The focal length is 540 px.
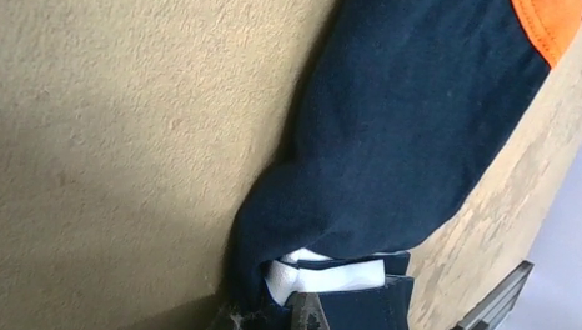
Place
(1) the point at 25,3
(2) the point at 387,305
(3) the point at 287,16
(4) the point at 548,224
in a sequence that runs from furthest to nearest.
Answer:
(4) the point at 548,224
(2) the point at 387,305
(3) the point at 287,16
(1) the point at 25,3

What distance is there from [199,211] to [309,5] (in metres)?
0.053

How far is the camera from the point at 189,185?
0.378 feet

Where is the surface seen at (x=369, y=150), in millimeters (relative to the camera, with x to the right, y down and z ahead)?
(21, -4, 145)

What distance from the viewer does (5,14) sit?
0.074m

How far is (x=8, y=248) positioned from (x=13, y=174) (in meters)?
0.013

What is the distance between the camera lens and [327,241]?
5.85 inches

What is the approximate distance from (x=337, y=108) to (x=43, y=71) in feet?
0.232

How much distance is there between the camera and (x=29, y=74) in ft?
0.261

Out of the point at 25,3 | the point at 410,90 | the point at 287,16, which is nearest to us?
the point at 25,3

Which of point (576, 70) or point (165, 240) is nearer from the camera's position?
point (165, 240)

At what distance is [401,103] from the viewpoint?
0.484 feet

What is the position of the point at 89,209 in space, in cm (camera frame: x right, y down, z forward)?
(-3.6, 0.8, 9.7)

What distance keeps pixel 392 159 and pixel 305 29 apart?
0.048 metres

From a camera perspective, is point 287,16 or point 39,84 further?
point 287,16

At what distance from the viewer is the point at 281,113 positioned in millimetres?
132

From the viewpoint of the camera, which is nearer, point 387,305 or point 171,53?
point 171,53

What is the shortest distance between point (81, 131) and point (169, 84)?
0.062 ft

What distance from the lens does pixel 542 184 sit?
521mm

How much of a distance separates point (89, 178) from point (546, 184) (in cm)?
53.8

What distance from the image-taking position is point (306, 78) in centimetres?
13.4

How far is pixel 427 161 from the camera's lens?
0.169 metres

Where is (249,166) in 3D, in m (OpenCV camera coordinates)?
(-0.010, 0.001, 0.129)
